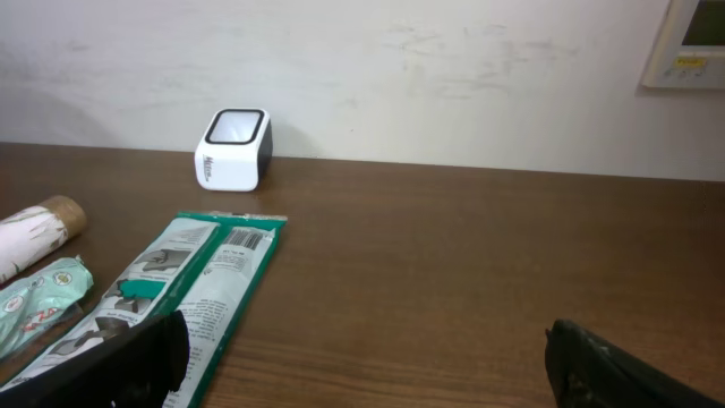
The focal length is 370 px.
camera to the surface at column 613, row 186 distance pls
A) 74.4 inches
B) 40.3 inches
C) 137.3 inches
D) 21.8 inches
Answer: D
Judging from the image, how far is the surface at column 386, row 359 from the surface at column 463, row 41?
A) 17.3 inches
B) 8.0 inches
Answer: A
Estimate the true distance between the surface at column 143, row 129 and the surface at column 496, row 351.
A) 14.9 inches
B) 26.4 inches
Answer: B
Depth check: is the surface at column 386, row 359 in front of the surface at column 143, row 129 from the camera's point of view?
A) No
B) Yes
Answer: B
Depth reading at the surface at column 496, row 351?
A) 17.2 inches
B) 11.6 inches
Answer: B
Give me the range from the camera to the surface at column 463, row 41.
A) 20.4 inches
B) 5.2 inches
C) 10.3 inches
D) 40.3 inches
Answer: A
Find the depth of the surface at column 689, row 176.
A) 76.8 inches
B) 33.8 inches
C) 51.0 inches
D) 22.4 inches
Answer: D
